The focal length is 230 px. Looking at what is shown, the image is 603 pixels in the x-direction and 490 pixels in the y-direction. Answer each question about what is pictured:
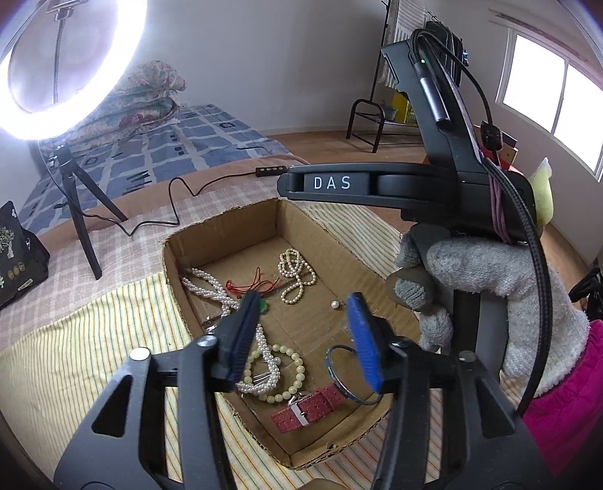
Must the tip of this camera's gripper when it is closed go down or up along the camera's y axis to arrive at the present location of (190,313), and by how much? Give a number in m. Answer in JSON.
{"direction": "down", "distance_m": 0.040}

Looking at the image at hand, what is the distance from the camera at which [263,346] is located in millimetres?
202

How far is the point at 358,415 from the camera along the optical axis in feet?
0.53

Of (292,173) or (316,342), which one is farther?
(316,342)

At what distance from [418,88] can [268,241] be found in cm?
27.0

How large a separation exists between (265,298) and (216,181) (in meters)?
0.30

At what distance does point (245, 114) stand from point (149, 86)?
900mm

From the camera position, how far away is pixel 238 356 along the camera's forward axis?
0.236 feet

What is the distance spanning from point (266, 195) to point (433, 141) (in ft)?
1.20

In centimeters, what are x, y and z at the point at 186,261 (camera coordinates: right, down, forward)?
(-14.2, 2.9, 25.9)

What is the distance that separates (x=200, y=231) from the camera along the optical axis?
255mm

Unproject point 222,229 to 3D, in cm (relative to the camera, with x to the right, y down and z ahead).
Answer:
(-9.8, -1.0, 27.5)

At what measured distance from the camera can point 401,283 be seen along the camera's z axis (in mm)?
110

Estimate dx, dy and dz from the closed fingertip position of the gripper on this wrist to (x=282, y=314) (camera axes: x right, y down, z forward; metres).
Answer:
(-0.022, 0.050, 0.116)

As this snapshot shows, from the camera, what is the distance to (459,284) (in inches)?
3.12

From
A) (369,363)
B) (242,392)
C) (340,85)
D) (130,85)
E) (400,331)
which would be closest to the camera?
(369,363)

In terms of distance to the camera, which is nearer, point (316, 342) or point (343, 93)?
point (316, 342)

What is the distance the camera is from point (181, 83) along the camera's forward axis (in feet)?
2.41

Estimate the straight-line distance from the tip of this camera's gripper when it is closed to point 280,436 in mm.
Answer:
142

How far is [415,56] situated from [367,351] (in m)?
0.14

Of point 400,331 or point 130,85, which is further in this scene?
point 130,85

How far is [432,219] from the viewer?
9.0 centimetres

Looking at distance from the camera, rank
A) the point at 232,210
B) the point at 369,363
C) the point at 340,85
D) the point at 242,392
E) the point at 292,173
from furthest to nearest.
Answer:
the point at 340,85 > the point at 232,210 > the point at 242,392 > the point at 292,173 > the point at 369,363

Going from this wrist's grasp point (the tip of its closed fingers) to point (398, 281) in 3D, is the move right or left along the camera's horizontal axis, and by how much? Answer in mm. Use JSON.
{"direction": "right", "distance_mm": 50}

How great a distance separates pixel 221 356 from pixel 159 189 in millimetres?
455

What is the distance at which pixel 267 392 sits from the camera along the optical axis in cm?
17.6

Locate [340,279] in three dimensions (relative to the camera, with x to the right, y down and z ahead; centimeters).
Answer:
(4.3, 4.8, 26.4)
